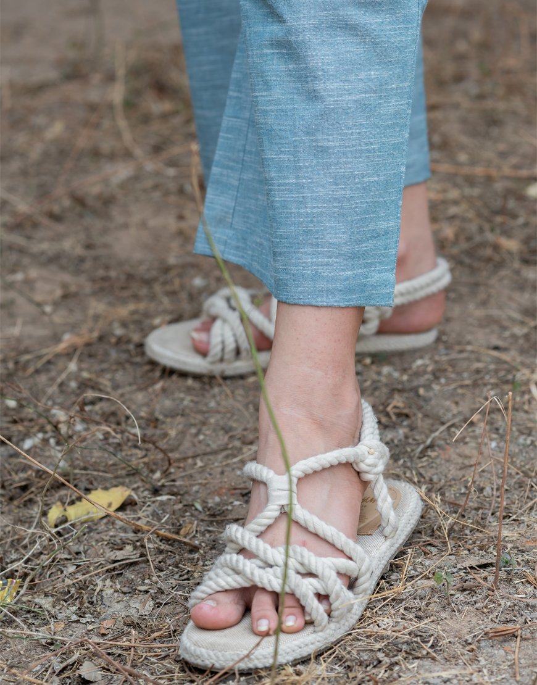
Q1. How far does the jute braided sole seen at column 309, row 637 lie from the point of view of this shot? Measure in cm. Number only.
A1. 76.8

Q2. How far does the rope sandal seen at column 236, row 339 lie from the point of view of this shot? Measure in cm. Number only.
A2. 112.2

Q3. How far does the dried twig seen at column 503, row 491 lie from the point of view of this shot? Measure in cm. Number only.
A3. 85.5

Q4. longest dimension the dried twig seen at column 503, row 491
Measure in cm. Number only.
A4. 13.1

